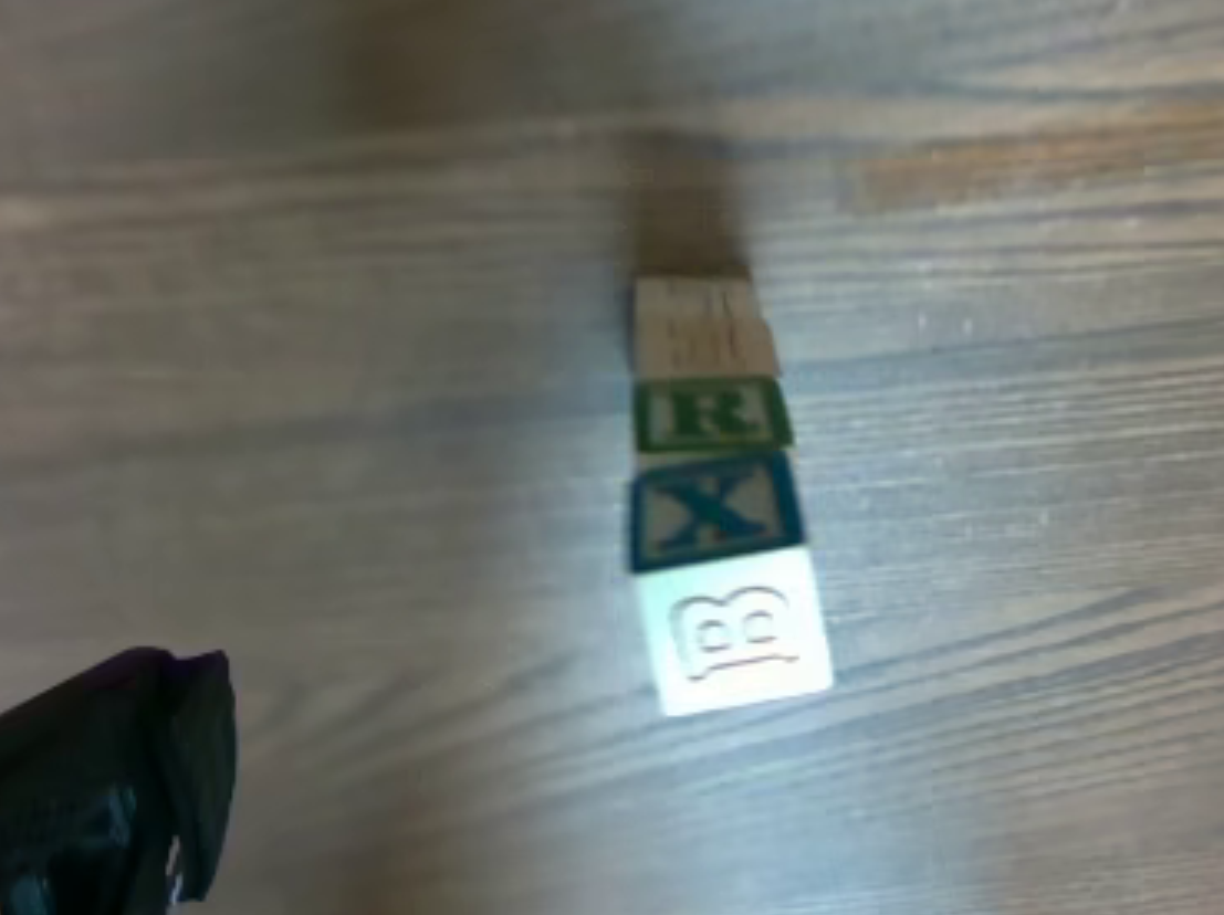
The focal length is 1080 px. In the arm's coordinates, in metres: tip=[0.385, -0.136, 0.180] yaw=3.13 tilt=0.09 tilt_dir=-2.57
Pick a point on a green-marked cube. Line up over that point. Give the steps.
Green-marked cube: at (714, 412)
Going straight down, the gripper lands at: (664, 173)
Error right in the image ≈ 0.007 m
Error up in the image ≈ -0.028 m
Image right, in the arm's axes = (cos(yaw), sin(yaw)) = (cos(3.13), sin(3.13)) = (-1.000, 0.012)
Image up, in the arm's axes = (-sin(yaw), cos(yaw)) = (-0.012, -1.000)
Move = error right × image right + error up × image up = 0.007 × (-1.000, 0.012) + (-0.028) × (-0.012, -1.000) = (-0.007, 0.028) m
Goal = tip + move = (0.385, -0.136) + (-0.007, 0.028) = (0.378, -0.108) m
Distance to move = √((-0.007)² + 0.028²) = 0.029 m
Lined up before the move (within 0.02 m)? 0.029 ≥ 0.02, so no
